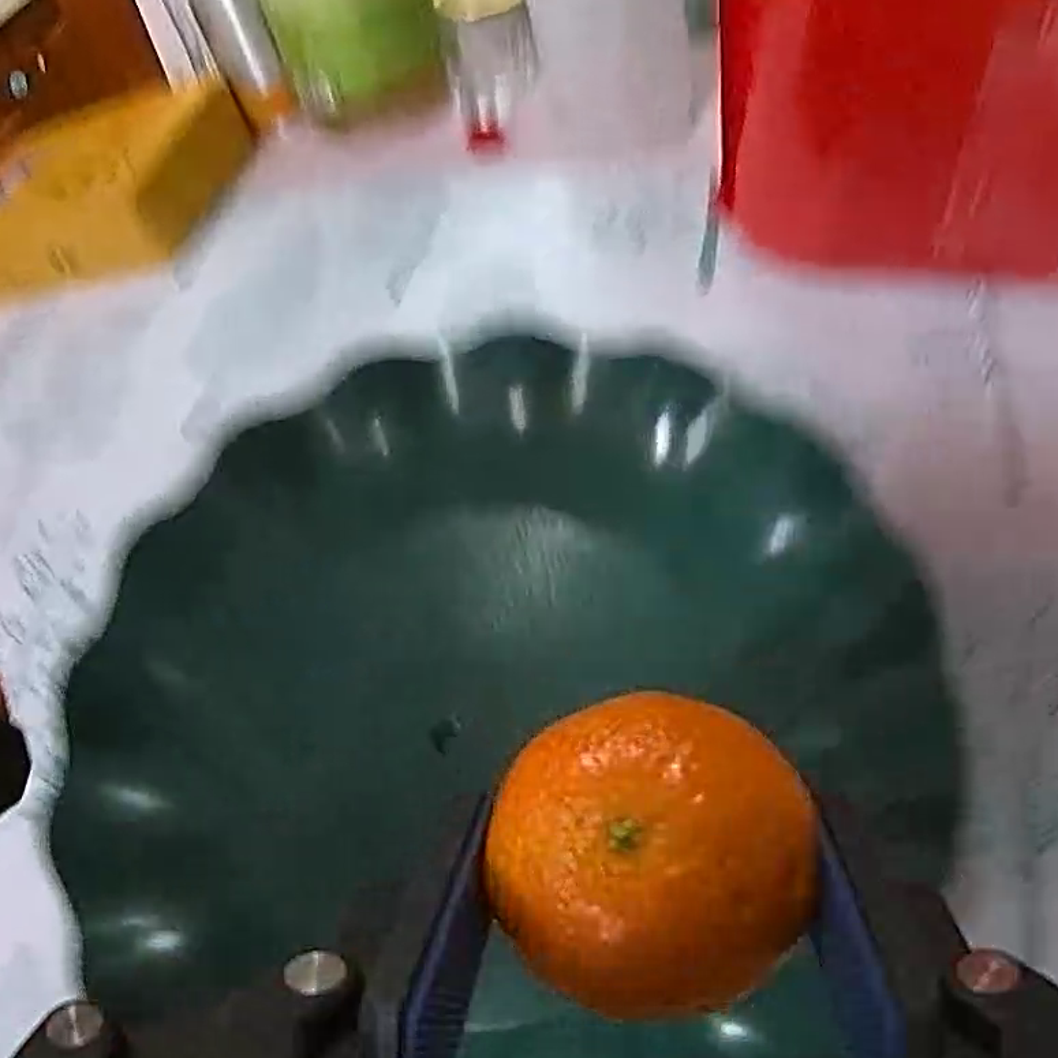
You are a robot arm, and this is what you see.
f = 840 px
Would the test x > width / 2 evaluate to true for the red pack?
yes

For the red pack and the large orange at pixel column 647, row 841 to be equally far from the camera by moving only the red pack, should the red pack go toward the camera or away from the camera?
toward the camera

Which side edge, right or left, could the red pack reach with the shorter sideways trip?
right

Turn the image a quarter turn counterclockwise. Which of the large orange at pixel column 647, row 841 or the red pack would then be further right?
the large orange

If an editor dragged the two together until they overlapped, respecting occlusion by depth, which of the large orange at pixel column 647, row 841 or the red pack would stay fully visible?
the large orange

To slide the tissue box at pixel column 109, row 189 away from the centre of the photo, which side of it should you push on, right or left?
right

